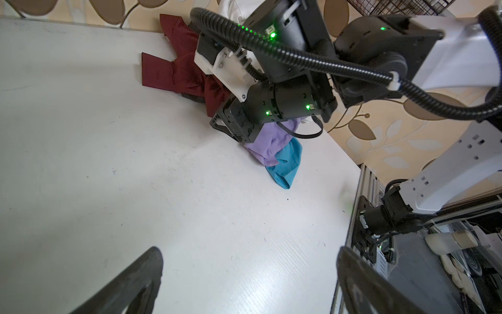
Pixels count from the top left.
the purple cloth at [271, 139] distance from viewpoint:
404 millimetres.
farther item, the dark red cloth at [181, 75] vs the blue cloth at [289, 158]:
The blue cloth.
